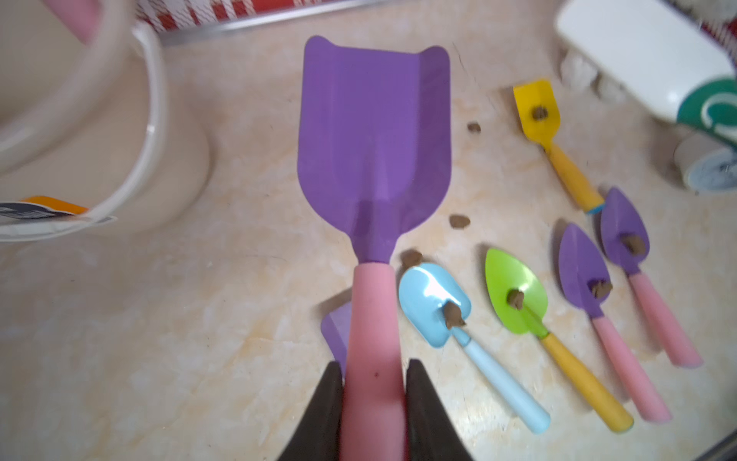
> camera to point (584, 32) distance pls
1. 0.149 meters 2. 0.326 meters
1. 0.149 meters
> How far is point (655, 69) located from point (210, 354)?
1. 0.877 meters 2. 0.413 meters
2. 0.413 meters
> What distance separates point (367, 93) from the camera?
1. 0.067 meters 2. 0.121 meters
2. 0.121 meters
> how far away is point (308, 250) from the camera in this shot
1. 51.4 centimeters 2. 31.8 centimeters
2. 31.8 centimeters
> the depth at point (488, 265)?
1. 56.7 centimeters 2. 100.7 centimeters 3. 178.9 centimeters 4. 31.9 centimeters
4. 31.9 centimeters
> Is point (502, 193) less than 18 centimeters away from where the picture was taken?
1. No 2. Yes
1. No
